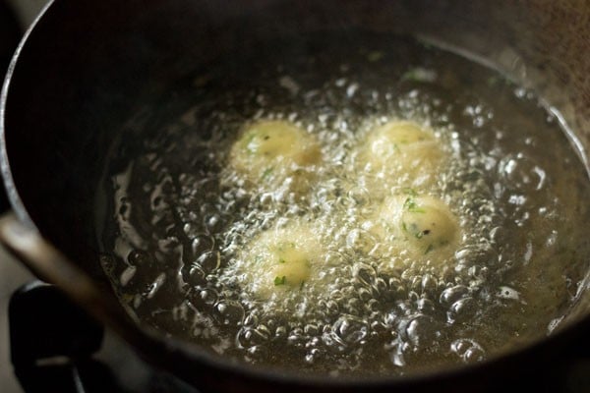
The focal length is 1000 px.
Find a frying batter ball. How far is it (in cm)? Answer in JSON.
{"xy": [274, 153], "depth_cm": 44.2}
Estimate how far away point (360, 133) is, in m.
0.457
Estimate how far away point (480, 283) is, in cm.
40.3
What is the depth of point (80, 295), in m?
0.324
